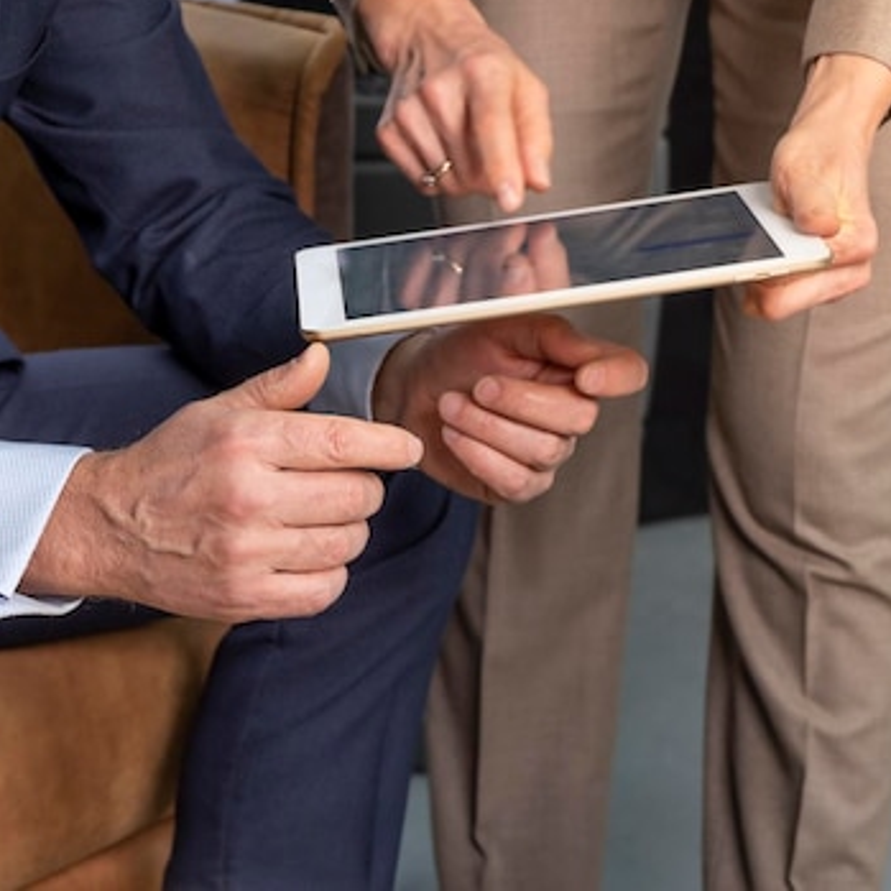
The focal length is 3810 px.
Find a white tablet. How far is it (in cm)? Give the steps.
Location: (547, 261)
Edge pixels: (302, 297), (823, 241)
Span in the image = sqrt((823 - 302)^2 + (297 - 241)^2) = 524 px
Physical span ≈ 23.5 cm
Distance from the camera = focal length * physical span / span in the image = 3810 * 23.5 / 524 = 170.9 cm
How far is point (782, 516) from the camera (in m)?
2.045
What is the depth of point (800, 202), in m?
1.731
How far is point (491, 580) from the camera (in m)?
2.168
